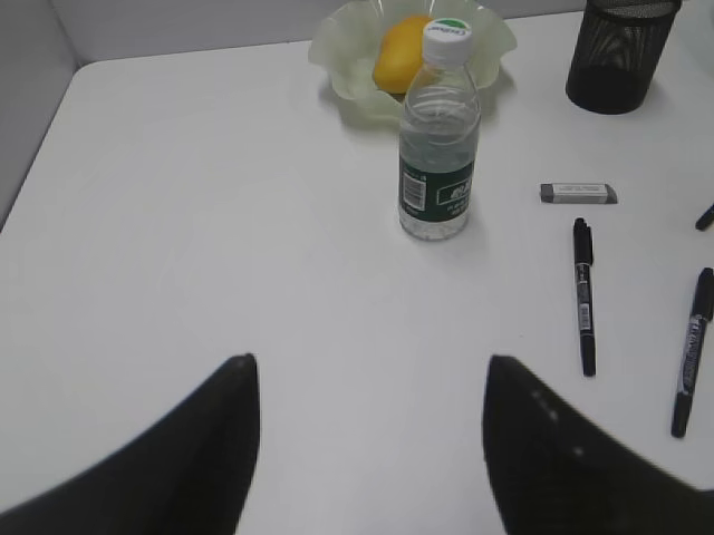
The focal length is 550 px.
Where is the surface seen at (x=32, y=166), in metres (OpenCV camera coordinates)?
(-0.322, -0.081, 0.550)

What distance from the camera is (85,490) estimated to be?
0.070 metres

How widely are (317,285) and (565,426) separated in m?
0.351

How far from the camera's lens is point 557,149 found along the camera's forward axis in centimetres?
51.9

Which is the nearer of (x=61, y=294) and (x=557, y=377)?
(x=557, y=377)

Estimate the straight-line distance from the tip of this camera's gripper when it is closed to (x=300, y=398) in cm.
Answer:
26.3

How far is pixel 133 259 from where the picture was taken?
463mm

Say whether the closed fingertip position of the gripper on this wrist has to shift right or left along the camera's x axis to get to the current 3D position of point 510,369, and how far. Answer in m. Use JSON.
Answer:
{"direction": "right", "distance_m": 0.028}

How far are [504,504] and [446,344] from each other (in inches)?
11.37

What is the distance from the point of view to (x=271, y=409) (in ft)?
1.205

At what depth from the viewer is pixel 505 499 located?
0.105 m

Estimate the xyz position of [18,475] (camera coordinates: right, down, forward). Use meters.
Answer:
(-0.213, 0.143, 0.348)

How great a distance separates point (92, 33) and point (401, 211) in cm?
45.8

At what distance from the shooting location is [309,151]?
54.3 cm

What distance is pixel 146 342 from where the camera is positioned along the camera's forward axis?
40.8 cm

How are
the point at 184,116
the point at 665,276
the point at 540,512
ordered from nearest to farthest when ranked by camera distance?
the point at 540,512, the point at 665,276, the point at 184,116

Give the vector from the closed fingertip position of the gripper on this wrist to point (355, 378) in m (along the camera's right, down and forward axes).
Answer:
(-0.004, 0.054, 0.258)

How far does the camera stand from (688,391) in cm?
35.1

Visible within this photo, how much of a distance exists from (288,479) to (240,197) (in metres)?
0.260

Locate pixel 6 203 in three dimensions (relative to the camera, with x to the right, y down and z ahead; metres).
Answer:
(-0.321, -0.041, 0.507)

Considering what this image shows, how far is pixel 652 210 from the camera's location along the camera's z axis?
1.517ft

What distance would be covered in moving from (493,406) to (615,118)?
514 mm

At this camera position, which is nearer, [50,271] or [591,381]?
[591,381]

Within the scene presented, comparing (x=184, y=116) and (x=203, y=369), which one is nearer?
(x=203, y=369)

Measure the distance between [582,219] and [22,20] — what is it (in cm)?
56.8

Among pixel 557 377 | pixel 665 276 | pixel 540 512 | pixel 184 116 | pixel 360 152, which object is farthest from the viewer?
pixel 184 116

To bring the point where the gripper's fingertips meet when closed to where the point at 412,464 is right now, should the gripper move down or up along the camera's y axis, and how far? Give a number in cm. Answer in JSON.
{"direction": "down", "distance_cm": 9.7}
